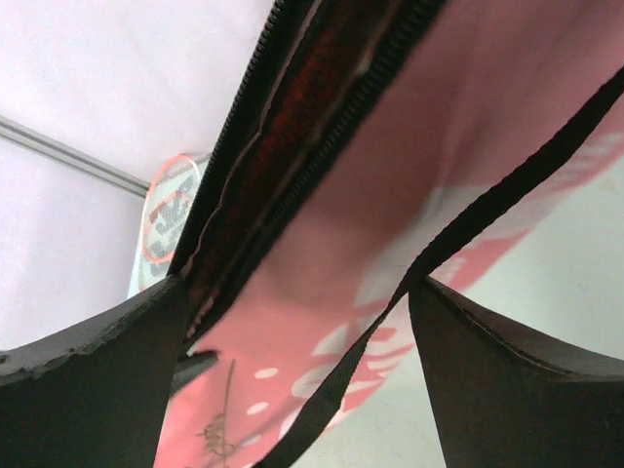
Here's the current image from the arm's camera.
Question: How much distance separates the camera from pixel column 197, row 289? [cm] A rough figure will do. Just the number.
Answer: 15

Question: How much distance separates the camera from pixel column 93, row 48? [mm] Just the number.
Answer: 626

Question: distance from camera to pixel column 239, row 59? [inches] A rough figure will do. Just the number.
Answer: 25

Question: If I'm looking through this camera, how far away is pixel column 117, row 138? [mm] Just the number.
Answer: 841

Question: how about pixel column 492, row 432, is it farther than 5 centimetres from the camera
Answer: yes

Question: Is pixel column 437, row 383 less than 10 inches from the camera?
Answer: yes

